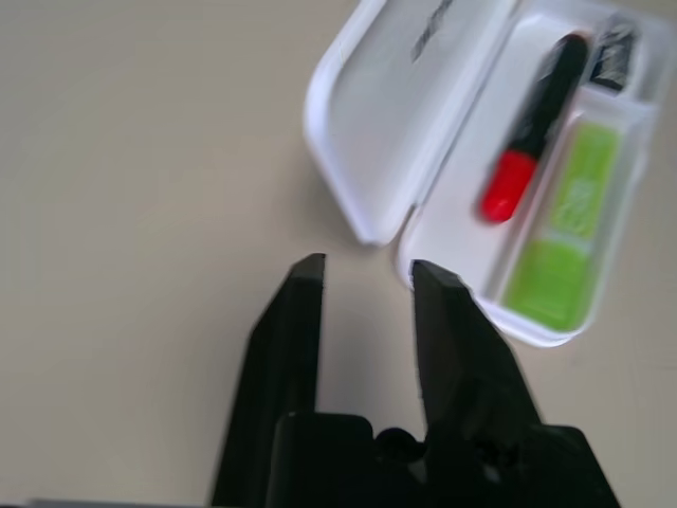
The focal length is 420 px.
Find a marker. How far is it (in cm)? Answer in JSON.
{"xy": [567, 60], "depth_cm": 22.2}
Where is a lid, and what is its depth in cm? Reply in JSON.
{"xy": [396, 84], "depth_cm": 16.9}
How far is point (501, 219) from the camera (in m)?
0.197
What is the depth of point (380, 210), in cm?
18.3
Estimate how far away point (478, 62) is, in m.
0.226
